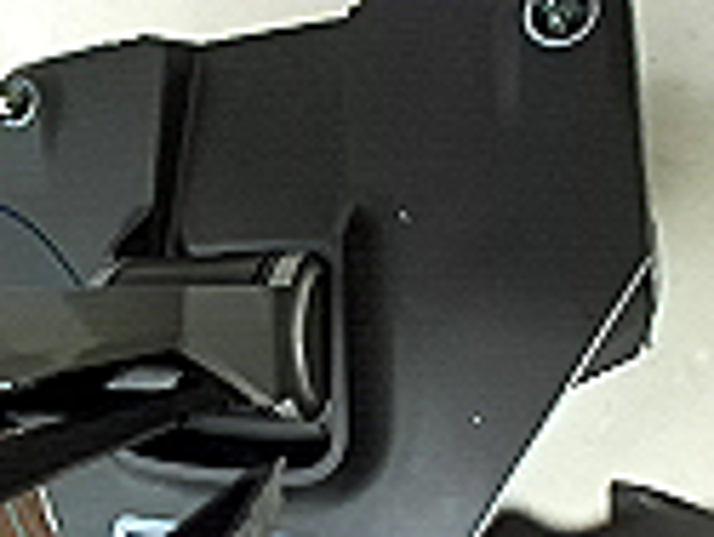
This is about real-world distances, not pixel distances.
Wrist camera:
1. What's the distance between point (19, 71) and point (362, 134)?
40.0 centimetres
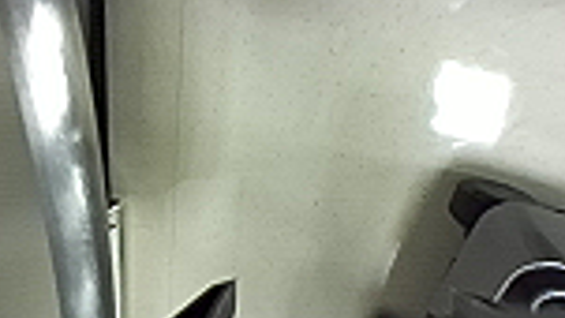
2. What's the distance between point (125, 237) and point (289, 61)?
61.8 centimetres
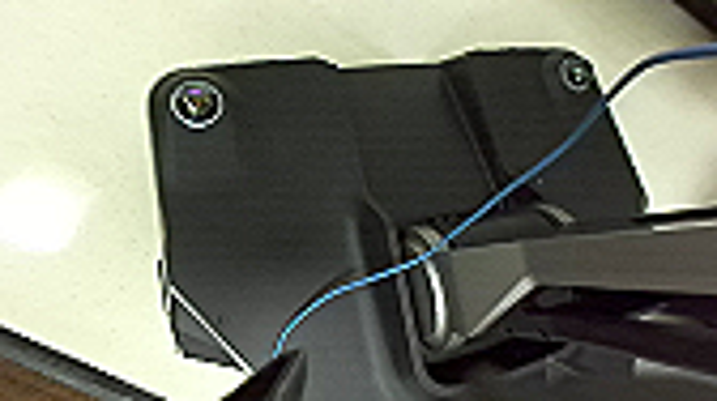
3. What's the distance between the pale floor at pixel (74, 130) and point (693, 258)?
80.2 centimetres
